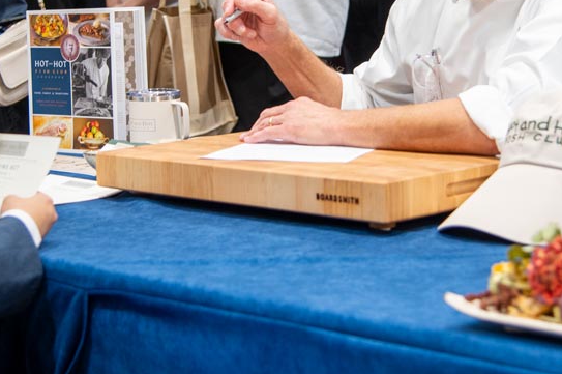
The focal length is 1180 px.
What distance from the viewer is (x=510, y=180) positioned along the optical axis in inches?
55.4

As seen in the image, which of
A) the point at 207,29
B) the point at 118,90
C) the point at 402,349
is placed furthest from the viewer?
the point at 207,29

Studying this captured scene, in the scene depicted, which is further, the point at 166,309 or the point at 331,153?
the point at 331,153

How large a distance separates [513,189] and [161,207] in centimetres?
51

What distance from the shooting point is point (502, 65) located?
181cm

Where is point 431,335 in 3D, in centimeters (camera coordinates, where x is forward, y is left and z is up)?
(103, -13, -13)

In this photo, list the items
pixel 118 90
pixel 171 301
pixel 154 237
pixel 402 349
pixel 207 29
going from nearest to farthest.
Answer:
pixel 402 349 → pixel 171 301 → pixel 154 237 → pixel 118 90 → pixel 207 29

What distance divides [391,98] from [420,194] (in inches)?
30.3

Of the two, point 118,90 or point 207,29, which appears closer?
point 118,90

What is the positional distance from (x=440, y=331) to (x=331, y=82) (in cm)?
121

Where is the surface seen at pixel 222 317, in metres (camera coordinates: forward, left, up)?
(1.18, 0.06, -0.13)

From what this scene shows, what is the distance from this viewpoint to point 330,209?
1.44 metres

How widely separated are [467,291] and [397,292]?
67 mm

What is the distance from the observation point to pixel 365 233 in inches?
56.4

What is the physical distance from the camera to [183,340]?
1223mm

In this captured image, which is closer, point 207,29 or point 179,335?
point 179,335

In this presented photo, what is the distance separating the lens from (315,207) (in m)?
1.46

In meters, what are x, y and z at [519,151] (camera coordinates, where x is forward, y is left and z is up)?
(1.44, -0.29, 0.04)

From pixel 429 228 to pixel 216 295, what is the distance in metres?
0.37

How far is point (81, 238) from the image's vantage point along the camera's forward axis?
1.47m

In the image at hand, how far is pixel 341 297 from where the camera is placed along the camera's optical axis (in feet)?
3.74

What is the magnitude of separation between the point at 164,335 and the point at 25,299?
0.60ft

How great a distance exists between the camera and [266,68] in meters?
2.88
